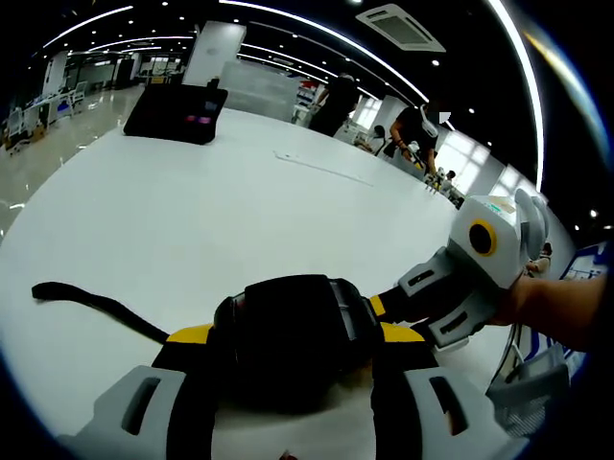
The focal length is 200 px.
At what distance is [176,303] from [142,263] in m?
0.054

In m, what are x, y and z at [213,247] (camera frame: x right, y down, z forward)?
(-0.089, 0.015, 0.191)

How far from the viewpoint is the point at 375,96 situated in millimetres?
5265

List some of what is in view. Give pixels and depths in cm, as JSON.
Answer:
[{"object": "case", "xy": [292, 332], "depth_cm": 6.9}]

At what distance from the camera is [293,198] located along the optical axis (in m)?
0.326

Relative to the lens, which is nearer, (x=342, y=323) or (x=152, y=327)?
(x=342, y=323)

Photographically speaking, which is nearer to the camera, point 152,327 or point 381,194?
point 152,327

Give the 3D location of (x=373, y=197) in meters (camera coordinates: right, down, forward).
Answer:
(0.185, -0.090, 0.495)

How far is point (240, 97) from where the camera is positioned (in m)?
0.859

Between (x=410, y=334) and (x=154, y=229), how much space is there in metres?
0.236

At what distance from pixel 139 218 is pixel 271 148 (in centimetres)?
40.4

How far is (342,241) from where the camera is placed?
0.284m

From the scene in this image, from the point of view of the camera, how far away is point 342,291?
0.087 metres

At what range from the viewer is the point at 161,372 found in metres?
0.050

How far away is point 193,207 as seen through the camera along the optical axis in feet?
0.733

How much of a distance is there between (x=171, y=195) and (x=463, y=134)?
22.615 ft

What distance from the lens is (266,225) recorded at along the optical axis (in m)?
0.249

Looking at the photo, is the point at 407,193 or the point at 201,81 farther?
the point at 201,81
